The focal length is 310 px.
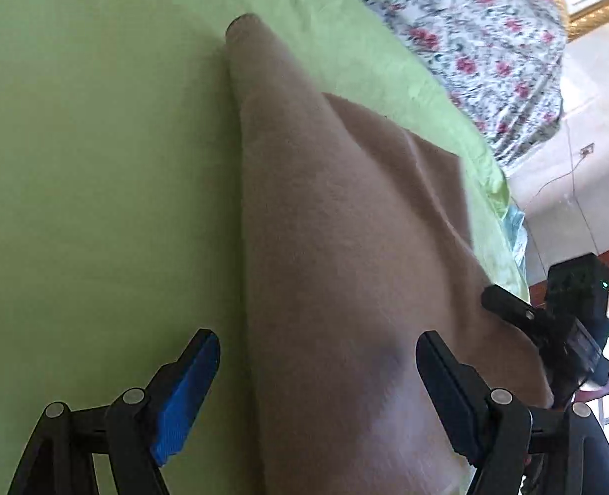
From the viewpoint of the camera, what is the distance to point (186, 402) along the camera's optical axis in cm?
7.7

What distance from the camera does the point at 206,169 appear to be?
153 mm

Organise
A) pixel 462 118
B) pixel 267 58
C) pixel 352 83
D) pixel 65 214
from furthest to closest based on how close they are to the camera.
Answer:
pixel 462 118 > pixel 352 83 > pixel 267 58 > pixel 65 214

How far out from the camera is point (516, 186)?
1358 mm

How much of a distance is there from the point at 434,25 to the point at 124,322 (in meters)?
0.475

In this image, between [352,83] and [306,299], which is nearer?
[306,299]

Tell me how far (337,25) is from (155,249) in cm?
30.9

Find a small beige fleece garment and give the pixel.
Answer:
(349, 276)

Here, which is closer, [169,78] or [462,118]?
[169,78]

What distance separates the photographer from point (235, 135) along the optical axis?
0.572 ft

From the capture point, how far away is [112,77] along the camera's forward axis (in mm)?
132

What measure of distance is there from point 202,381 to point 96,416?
0.038 m

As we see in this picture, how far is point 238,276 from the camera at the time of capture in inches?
5.68

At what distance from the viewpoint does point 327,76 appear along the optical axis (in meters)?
0.268

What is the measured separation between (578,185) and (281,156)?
7.121ft

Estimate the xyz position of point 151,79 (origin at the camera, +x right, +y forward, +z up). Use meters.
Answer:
(-0.093, 0.147, 0.100)

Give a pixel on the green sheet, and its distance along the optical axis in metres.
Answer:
(74, 165), 0.103 metres

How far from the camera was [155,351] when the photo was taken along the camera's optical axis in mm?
105

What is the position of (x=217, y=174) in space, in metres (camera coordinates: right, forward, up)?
(-0.047, 0.156, 0.039)
